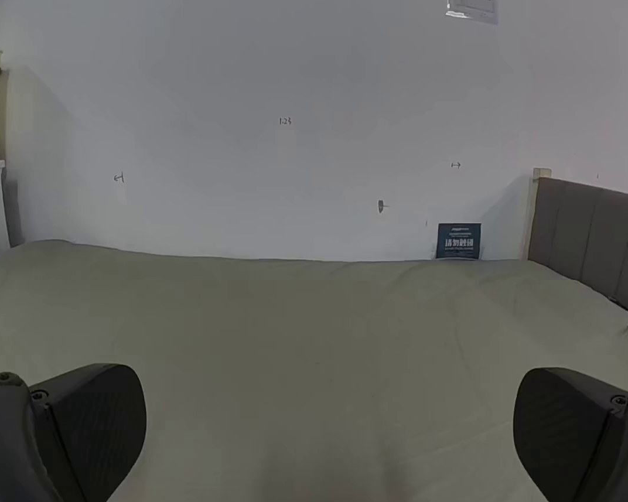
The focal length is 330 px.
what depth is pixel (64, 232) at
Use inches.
45.9in
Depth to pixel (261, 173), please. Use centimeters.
109.6cm
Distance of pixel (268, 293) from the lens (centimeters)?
86.3cm
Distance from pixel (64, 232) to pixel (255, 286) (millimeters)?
946mm
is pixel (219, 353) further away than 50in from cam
nope
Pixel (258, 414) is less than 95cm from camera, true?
yep
